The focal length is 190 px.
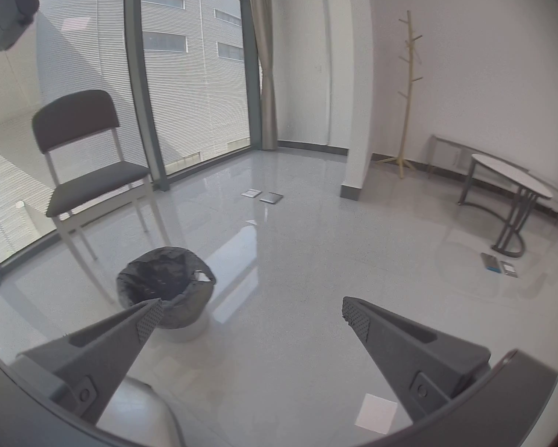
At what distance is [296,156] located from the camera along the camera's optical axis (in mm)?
2175

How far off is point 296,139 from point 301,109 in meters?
0.412

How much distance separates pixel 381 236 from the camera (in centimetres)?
97.2

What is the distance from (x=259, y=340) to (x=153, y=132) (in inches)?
58.12

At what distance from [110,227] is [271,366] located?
47.86 inches

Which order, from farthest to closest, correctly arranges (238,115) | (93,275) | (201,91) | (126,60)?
1. (238,115)
2. (201,91)
3. (126,60)
4. (93,275)

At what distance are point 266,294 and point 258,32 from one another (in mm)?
2627

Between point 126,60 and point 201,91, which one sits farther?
point 201,91

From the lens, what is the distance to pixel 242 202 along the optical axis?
4.090 feet

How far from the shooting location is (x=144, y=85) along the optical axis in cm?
92.3

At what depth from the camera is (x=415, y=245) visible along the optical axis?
0.905m

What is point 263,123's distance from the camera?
2224 millimetres

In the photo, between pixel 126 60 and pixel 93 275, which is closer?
pixel 93 275

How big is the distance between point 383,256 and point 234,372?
30.52 inches

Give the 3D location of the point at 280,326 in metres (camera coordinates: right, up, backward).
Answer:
(0.012, -0.337, -0.587)

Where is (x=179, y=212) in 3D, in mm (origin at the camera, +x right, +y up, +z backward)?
(-647, 65, -1126)

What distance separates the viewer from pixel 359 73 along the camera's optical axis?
0.872 metres

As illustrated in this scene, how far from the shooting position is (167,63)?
1.105m

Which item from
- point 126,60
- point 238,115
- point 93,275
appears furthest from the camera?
point 238,115

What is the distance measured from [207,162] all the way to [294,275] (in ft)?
5.174

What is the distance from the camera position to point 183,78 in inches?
51.30

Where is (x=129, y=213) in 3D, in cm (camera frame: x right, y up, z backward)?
(-103.6, 5.0, -107.6)

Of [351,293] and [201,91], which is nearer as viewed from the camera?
[351,293]
